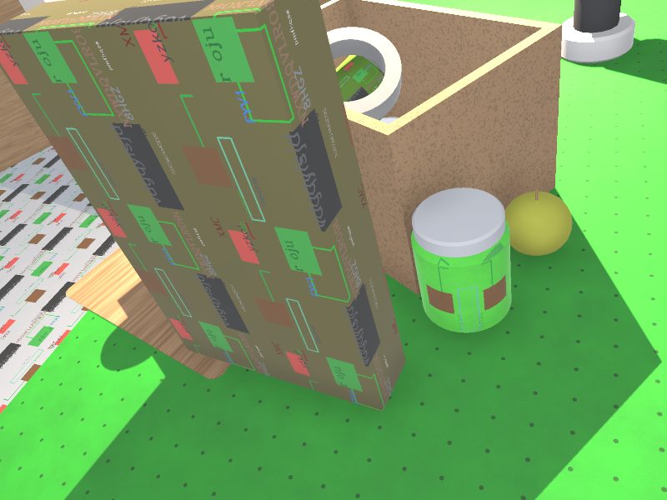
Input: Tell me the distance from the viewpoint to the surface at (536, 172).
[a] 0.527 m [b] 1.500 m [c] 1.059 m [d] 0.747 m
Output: a
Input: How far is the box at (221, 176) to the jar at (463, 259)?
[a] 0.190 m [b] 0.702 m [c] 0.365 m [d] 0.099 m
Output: a
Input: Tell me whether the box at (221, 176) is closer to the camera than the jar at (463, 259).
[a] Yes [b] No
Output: a
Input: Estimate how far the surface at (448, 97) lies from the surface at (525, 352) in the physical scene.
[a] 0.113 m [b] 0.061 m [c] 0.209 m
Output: c
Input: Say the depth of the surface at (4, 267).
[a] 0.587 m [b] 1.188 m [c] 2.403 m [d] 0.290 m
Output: c
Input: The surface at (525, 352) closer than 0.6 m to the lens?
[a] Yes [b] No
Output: a
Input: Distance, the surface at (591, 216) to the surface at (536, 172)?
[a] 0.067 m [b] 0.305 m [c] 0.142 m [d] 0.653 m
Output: a
